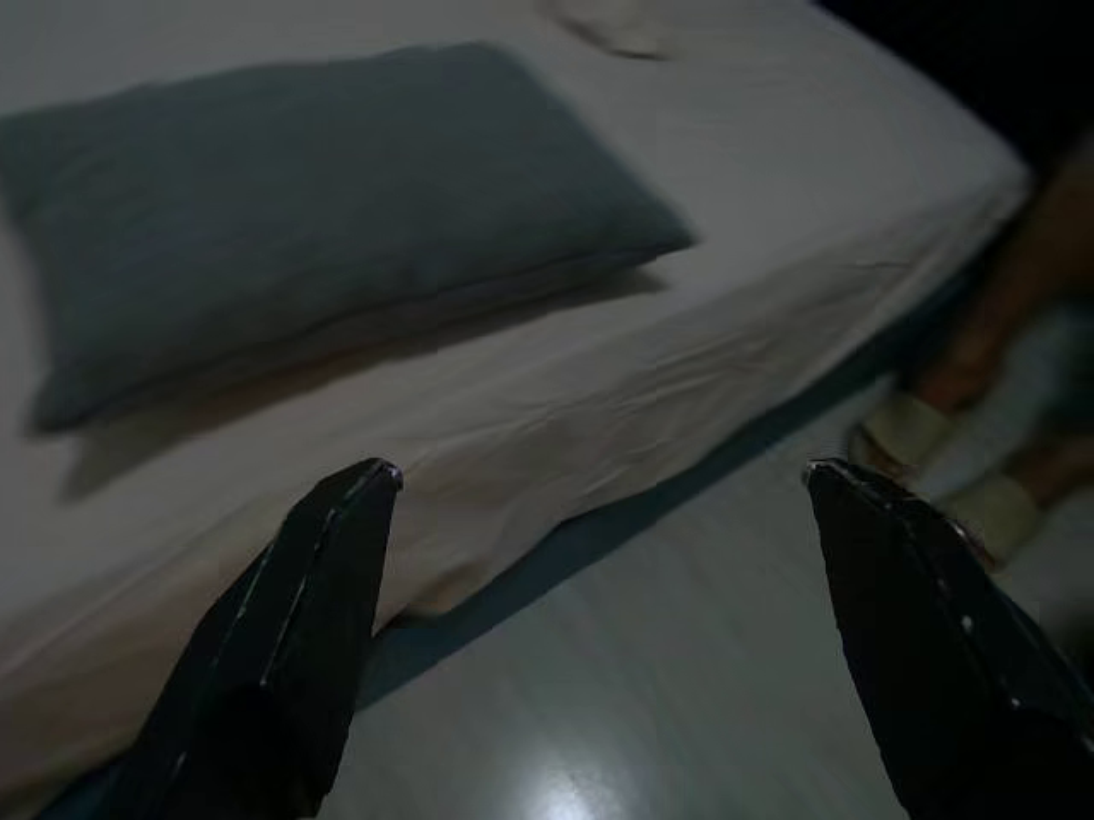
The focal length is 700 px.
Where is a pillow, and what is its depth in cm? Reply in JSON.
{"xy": [306, 187], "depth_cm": 43.1}
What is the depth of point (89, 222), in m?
0.39
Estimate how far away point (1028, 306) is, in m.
0.92
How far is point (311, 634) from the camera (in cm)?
7.4
